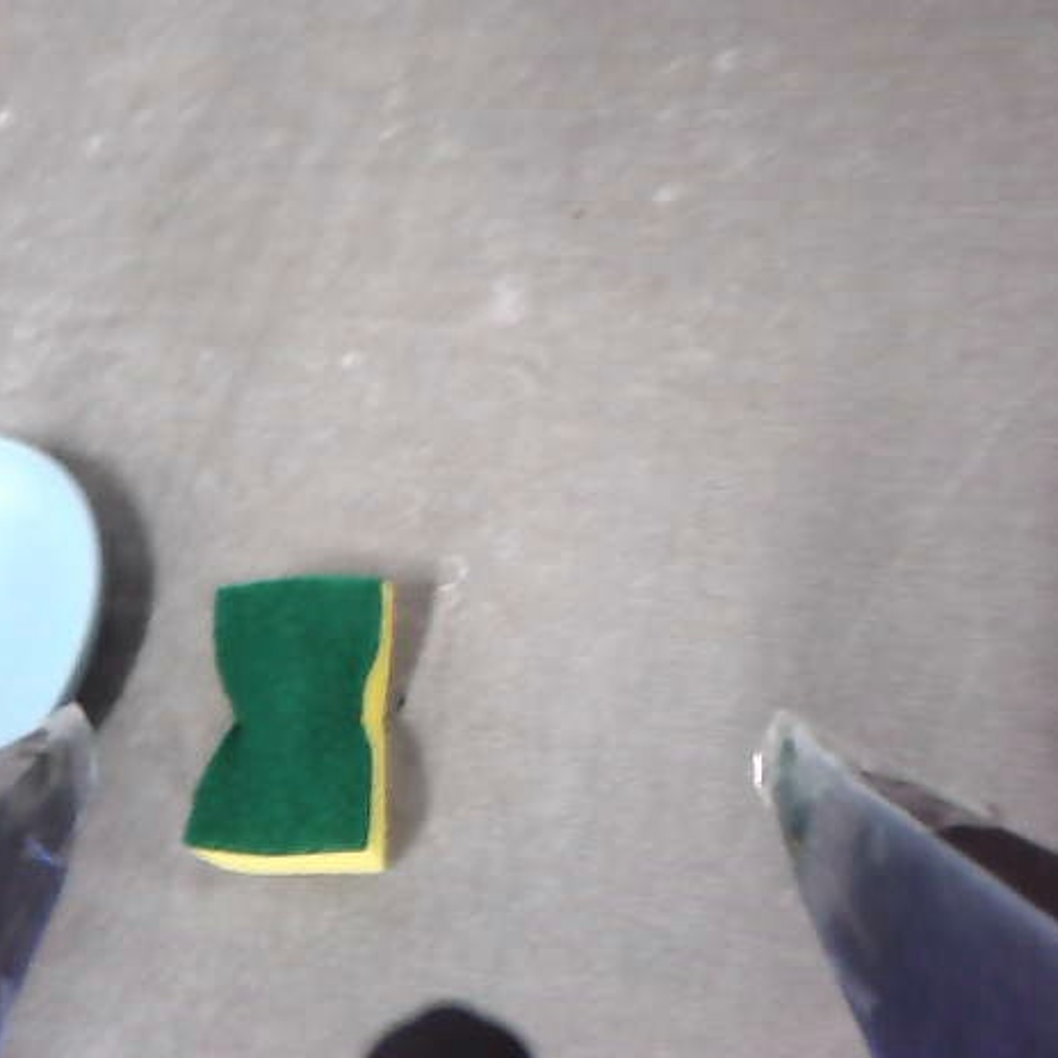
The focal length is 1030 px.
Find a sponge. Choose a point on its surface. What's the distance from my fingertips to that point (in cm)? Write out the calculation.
Where the fingertips would meet: pixel (432, 742), depth ≈ 13.4 cm
Sponge: pixel (290, 792), depth ≈ 34.4 cm
Ahead = object depth − fingertip depth = 34.4 − 13.4 = 21.0 cm
Right of the fingertips ≈ -4.8 cm
Down from the fingertips ≈ 5.7 cm
Straight-line distance = √(ahead² + right² + down²) = √(21.0² + (-4.8)² + 5.7²) = 22.3 cm
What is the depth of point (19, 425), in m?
0.50
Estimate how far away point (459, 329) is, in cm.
45.7
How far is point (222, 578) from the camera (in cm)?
43.2
